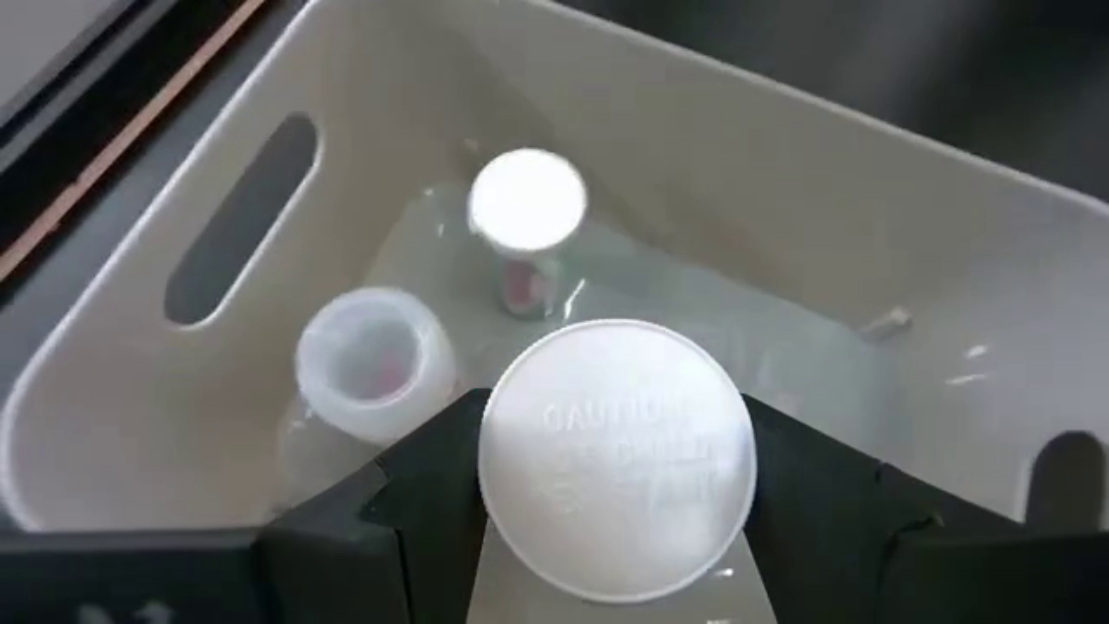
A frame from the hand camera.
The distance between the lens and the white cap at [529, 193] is 13 cm.
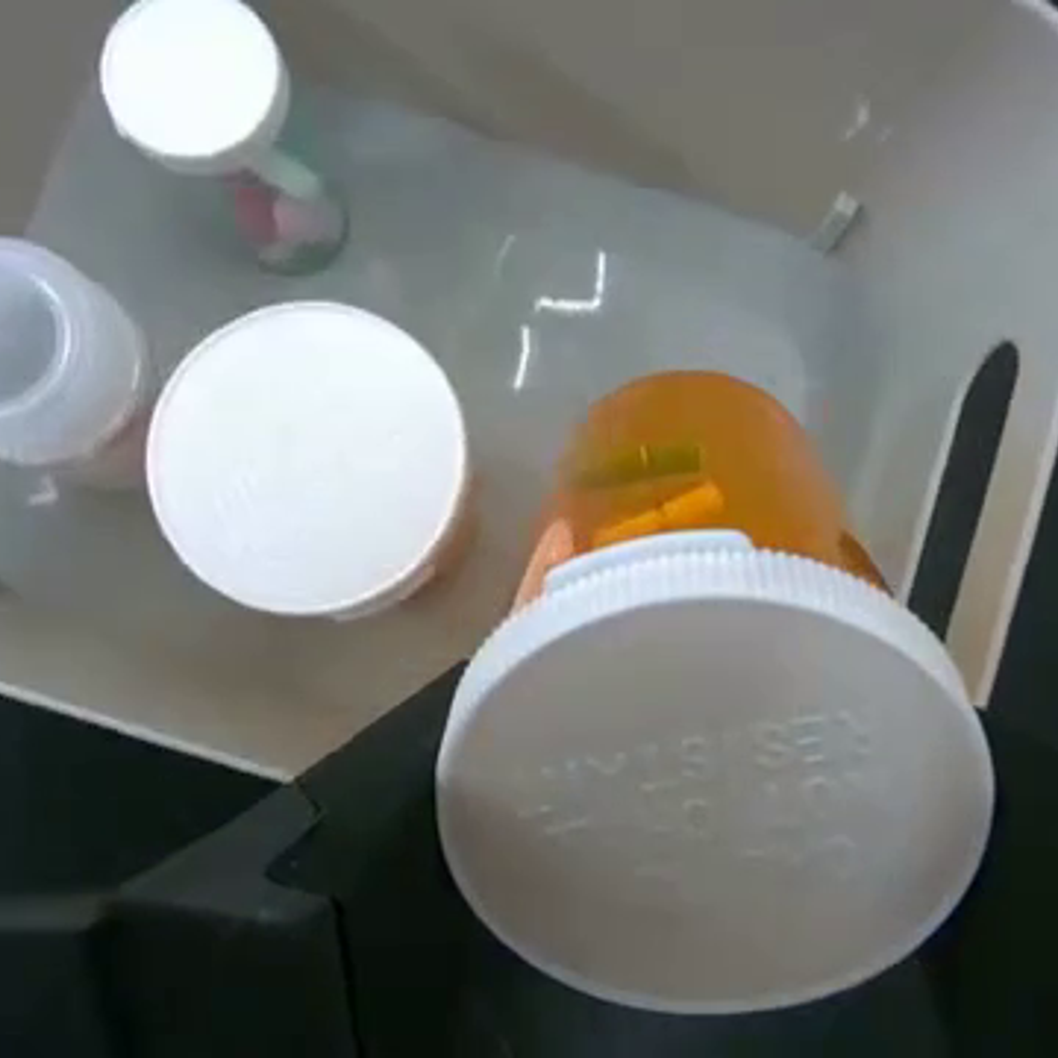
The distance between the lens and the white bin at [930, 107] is 15 cm.
